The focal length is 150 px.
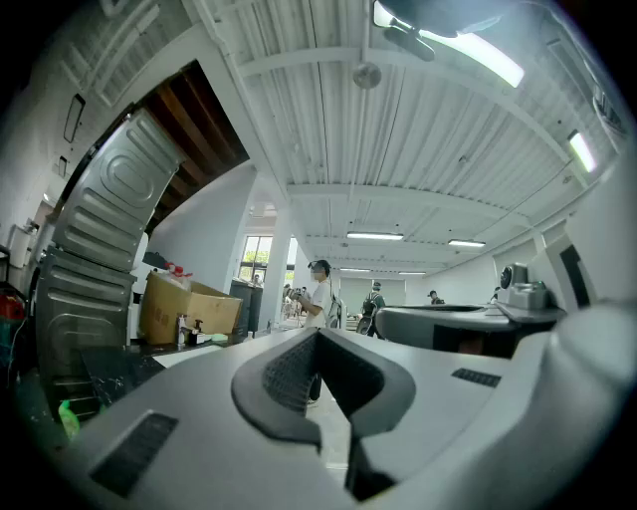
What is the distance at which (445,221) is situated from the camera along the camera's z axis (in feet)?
8.384

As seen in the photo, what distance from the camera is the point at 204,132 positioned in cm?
112.7

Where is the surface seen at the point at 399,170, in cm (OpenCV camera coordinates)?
(115.4, -118.8, 179.1)

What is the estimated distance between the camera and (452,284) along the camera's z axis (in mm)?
4054

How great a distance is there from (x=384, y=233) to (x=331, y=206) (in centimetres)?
116.2

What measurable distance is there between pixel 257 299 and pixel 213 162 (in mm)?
1972

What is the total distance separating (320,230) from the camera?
3700mm

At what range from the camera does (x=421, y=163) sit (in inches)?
63.10

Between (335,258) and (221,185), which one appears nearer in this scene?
(221,185)

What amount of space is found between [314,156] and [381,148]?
0.860 m

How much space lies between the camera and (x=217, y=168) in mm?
1520

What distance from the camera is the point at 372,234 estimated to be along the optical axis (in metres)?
2.844

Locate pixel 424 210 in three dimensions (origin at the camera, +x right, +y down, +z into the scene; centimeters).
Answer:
(199.6, -83.9, 239.5)

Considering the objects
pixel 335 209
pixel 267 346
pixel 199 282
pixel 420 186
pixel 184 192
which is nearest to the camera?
pixel 267 346

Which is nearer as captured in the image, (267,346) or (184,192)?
(267,346)

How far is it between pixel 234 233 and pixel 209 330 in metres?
0.970

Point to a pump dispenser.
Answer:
(196, 334)

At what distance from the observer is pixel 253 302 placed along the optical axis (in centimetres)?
205.7
